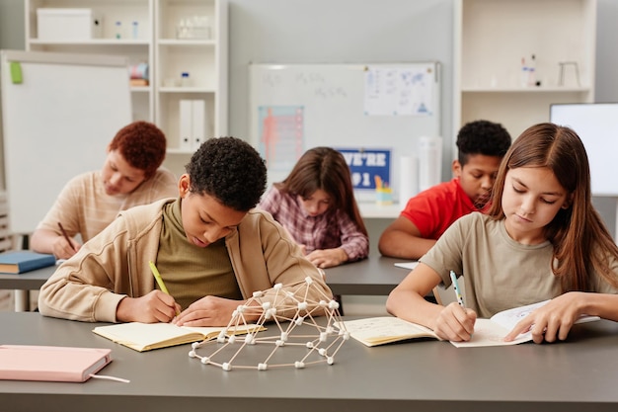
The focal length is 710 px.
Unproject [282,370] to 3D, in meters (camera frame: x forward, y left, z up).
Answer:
(1.22, 0.04, -0.28)

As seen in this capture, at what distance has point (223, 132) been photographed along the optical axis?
4.37 metres

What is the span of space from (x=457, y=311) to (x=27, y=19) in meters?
3.72

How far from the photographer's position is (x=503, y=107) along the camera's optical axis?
436cm

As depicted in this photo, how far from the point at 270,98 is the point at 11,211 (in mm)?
1669

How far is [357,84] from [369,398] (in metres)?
3.53

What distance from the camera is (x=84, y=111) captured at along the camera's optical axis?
401cm

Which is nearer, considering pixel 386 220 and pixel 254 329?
pixel 254 329

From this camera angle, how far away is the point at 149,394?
3.54 feet

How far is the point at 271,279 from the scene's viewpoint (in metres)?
1.75

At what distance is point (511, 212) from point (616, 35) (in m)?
3.16

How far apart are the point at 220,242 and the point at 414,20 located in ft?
10.1

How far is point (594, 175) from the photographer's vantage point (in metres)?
3.53

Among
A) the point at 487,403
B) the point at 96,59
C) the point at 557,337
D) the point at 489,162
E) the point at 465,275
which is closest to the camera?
the point at 487,403

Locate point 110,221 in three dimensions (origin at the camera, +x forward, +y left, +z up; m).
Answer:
(2.94, 0.82, -0.07)

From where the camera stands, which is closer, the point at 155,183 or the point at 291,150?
the point at 155,183

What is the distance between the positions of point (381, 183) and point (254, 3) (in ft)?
4.57

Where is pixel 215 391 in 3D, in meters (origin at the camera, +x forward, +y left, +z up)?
(1.10, 0.14, -0.29)

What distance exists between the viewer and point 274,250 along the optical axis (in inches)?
69.0

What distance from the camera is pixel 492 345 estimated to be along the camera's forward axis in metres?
1.39

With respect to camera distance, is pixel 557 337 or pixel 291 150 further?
pixel 291 150

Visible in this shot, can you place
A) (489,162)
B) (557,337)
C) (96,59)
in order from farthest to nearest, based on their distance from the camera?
(96,59), (489,162), (557,337)

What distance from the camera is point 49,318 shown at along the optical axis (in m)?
1.60
